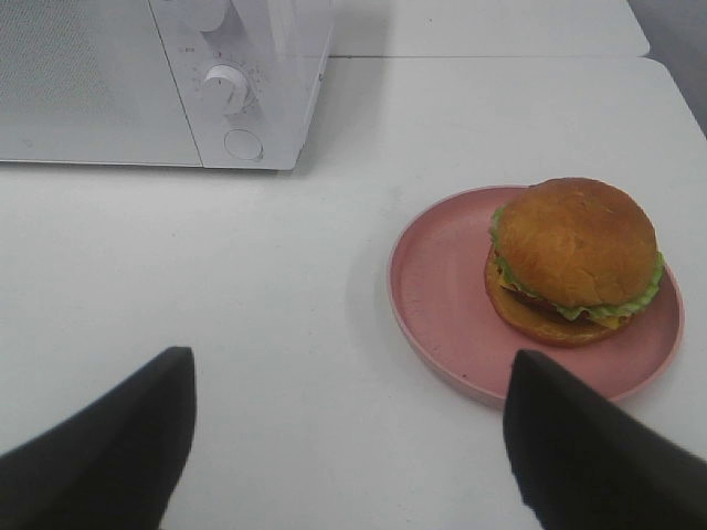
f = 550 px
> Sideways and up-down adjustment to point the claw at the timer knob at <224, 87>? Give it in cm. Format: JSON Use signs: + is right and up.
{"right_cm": -9.7, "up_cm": 3.0}
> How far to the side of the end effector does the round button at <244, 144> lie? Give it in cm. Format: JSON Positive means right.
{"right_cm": -9.2}
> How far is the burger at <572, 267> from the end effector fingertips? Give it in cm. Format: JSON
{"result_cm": 25.2}
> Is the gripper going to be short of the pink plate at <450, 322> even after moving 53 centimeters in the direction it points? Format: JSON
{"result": false}
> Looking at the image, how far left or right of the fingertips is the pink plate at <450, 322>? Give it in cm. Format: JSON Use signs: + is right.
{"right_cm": 7.7}
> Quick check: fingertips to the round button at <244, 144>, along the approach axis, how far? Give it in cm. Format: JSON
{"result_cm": 40.8}
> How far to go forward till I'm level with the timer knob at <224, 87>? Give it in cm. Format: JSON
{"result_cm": 36.4}
